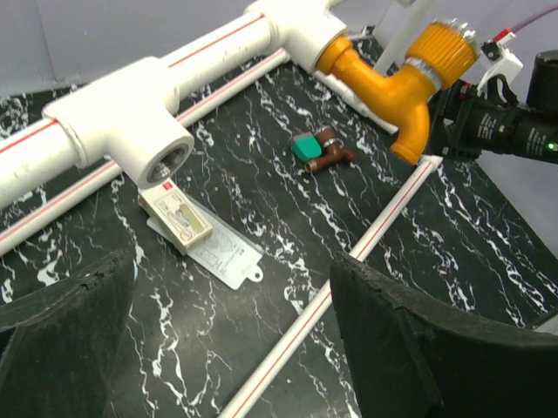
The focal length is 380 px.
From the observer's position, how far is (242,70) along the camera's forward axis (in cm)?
78.5

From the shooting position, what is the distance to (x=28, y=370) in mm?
67

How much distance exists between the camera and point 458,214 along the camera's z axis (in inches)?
29.78

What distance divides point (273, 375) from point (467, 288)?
0.39 metres

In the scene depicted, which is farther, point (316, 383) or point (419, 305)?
point (316, 383)

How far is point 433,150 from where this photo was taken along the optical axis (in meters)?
0.52

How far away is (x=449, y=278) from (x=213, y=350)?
1.390ft

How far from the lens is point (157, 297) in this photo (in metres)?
0.51

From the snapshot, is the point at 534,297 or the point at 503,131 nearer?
the point at 503,131

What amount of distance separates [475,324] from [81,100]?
0.18 metres

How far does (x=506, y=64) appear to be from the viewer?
0.46 m

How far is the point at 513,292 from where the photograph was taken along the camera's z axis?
0.70 metres

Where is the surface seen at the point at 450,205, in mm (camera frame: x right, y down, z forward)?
(326, -6, 763)

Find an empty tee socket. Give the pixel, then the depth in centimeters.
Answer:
(153, 148), 17.1 centimeters

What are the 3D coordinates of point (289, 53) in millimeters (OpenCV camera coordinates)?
(7, -109, 266)

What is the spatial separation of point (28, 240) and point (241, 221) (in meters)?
0.32

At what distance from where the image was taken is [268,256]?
1.951 ft

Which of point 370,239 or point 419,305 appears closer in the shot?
point 419,305
